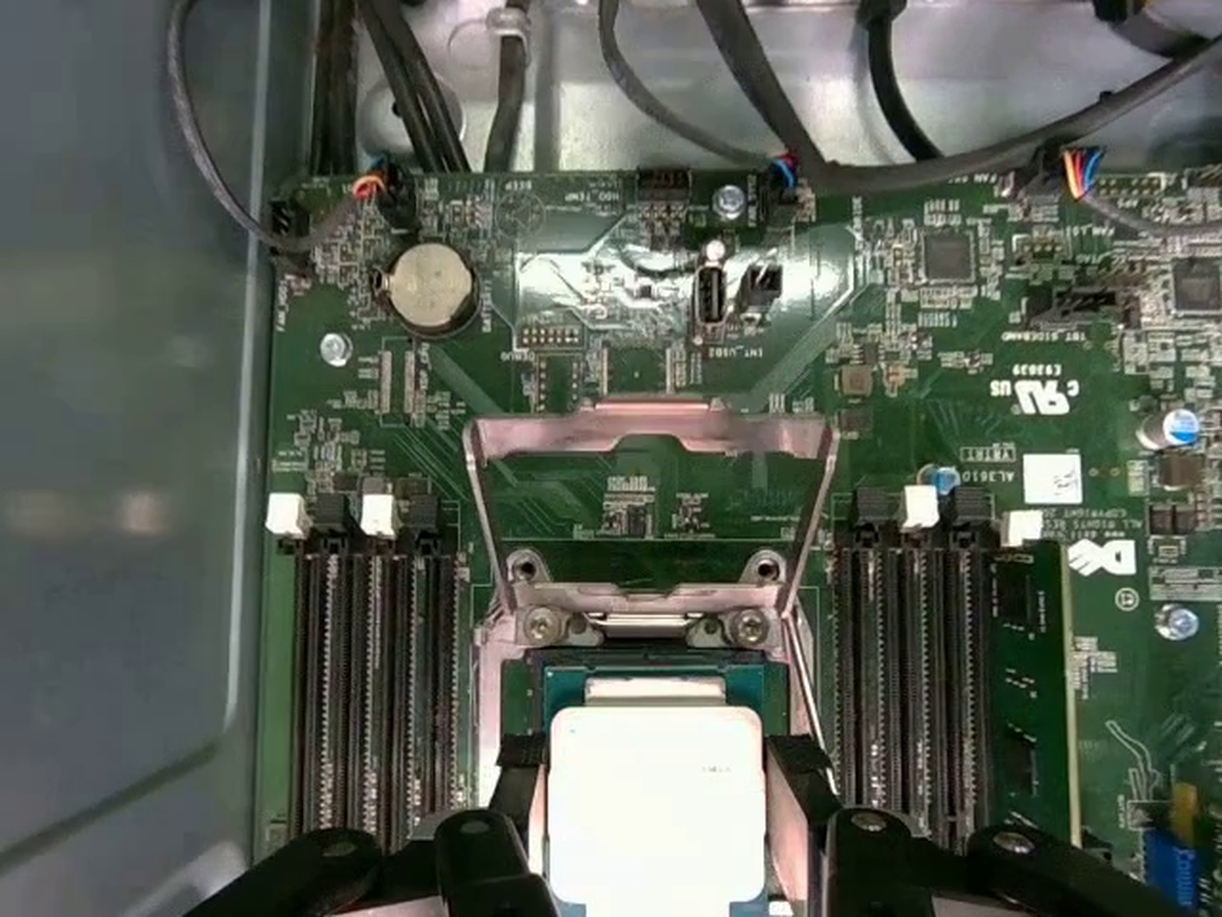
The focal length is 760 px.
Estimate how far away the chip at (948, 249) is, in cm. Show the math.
Actual size ≈ 1.2 cm
Endpoints: (948, 232), (948, 279)
Size in the image = 279 - 232 = 47 px
Depth = focal length * actual size / size in the image = 760 * 1.2 / 47 = 19.4 cm
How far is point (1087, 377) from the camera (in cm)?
17.5
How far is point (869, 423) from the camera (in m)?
0.176
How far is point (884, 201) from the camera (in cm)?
18.1
